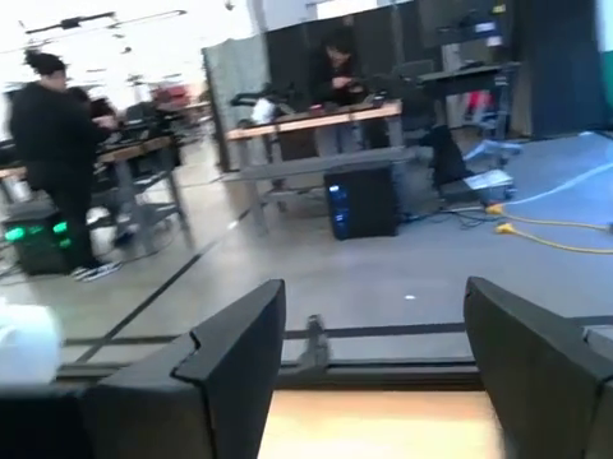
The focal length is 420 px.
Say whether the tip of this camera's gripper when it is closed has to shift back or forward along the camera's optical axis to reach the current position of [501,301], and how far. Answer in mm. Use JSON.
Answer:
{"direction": "back", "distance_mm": 22}

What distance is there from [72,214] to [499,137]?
11.902 feet

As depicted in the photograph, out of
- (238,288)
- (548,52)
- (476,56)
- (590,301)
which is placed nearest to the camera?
(590,301)

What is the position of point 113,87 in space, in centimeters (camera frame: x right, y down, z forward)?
(-184.9, -137.1, 412.4)

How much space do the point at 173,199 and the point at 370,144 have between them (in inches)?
74.63

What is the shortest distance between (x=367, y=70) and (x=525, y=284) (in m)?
2.113

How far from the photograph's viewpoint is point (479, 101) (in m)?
3.719

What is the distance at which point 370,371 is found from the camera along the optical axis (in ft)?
1.174

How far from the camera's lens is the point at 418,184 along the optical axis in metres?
3.270

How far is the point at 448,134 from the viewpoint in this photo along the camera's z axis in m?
3.283

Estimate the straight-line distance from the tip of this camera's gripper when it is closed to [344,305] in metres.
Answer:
2.091

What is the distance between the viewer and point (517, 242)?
94.29 inches

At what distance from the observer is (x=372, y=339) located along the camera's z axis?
1.839 metres

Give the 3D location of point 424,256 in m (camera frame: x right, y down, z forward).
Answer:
(0.723, 0.167, 2.483)

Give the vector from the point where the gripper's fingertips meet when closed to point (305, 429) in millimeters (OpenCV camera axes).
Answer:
(-19, 142, 226)

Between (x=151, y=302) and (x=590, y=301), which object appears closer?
(x=590, y=301)

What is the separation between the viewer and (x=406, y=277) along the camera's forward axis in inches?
90.41

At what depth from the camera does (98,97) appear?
3247mm

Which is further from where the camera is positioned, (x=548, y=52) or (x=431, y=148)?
(x=548, y=52)

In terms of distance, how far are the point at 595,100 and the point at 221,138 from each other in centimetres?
436.4

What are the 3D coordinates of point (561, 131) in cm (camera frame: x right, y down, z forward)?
(271.5, -104.1, 418.2)

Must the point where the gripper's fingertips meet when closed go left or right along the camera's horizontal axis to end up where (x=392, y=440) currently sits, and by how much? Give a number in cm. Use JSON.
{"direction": "right", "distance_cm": 4.5}

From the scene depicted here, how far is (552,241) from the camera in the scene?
2318 mm

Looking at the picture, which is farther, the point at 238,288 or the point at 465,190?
the point at 465,190

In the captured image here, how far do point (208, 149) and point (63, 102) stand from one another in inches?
117.13

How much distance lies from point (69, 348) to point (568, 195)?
3.359 m

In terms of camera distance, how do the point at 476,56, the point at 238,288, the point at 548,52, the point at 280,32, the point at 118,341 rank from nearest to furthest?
the point at 118,341
the point at 238,288
the point at 476,56
the point at 280,32
the point at 548,52
